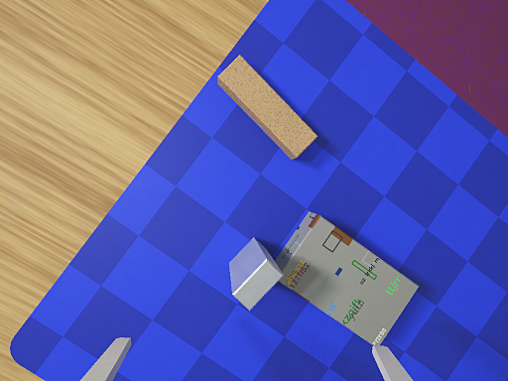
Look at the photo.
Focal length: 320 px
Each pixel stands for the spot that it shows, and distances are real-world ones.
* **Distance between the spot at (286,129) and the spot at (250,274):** 10.0 cm
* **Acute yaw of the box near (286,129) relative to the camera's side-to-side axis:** 45 deg
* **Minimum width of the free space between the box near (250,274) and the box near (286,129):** 6.3 cm
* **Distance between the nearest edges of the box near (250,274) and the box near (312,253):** 1.0 cm
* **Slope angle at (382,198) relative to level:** 0 deg
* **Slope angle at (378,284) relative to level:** 0 deg
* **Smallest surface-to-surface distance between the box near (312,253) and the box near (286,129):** 4.1 cm
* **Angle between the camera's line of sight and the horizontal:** 84 deg
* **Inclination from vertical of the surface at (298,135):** 90 deg
